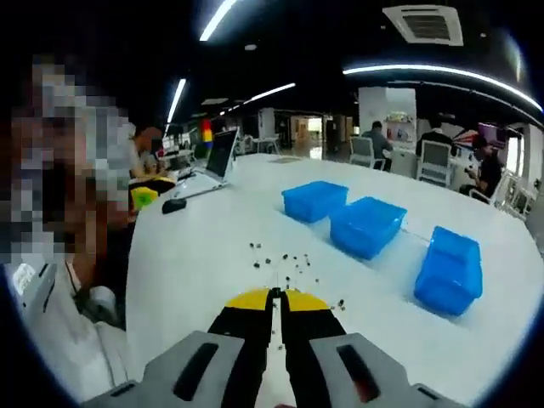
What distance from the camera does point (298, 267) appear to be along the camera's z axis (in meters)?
0.30

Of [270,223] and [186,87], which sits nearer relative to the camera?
[270,223]

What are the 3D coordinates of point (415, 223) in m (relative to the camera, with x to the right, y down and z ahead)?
(0.378, 0.051, 0.379)

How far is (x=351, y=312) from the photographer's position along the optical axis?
7.81 inches

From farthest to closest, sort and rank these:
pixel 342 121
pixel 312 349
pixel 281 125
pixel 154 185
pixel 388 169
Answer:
1. pixel 281 125
2. pixel 342 121
3. pixel 388 169
4. pixel 154 185
5. pixel 312 349

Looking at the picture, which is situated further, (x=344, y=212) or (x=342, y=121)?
(x=342, y=121)

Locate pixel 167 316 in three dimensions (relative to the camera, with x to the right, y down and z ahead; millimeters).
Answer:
(-159, 164, 192)

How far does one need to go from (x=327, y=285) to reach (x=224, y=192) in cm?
56.9

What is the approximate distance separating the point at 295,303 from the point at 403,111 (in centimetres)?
409.3

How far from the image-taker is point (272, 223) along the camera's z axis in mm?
451

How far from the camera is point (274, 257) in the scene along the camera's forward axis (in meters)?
0.33

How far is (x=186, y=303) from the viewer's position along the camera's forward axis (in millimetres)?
221

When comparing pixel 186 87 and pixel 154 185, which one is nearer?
pixel 154 185

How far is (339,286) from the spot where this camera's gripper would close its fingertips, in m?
0.16

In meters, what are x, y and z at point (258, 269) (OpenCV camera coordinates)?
(-0.029, 0.112, 0.297)

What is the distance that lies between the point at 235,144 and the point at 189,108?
5.83 m

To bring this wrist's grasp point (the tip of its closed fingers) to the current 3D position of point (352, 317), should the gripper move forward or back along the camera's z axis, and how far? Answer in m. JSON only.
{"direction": "forward", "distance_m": 0.062}

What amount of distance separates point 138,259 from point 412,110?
4.20 metres

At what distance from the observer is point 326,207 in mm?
454

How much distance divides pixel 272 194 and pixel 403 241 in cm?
46.1

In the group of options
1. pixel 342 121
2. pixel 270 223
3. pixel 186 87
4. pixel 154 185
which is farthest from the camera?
pixel 342 121

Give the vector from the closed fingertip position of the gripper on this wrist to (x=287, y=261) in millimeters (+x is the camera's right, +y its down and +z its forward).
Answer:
(10, 46, 187)

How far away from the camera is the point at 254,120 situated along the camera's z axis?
16.467 ft

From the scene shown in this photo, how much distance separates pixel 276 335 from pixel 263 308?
0.476 ft

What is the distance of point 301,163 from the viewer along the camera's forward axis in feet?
3.90

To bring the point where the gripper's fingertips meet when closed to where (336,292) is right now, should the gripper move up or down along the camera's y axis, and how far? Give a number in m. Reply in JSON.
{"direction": "down", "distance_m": 0.075}

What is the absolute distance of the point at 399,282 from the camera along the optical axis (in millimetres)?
226
